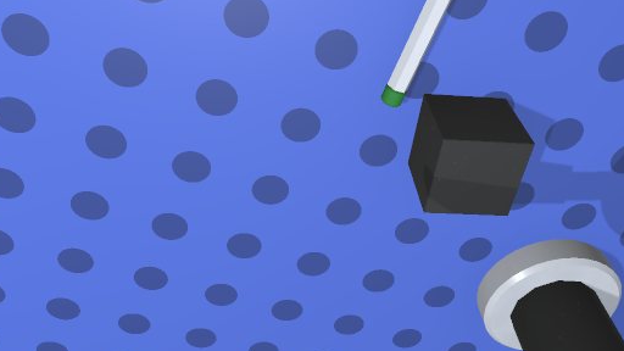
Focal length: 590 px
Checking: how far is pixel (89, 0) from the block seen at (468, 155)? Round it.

About 7 inches.

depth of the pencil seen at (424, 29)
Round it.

The pencil seen at (424, 29) sits about 11 inches away.

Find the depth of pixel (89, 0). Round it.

Somewhere near 11 inches.

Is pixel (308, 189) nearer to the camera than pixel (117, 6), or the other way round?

Pixel (117, 6) is closer.

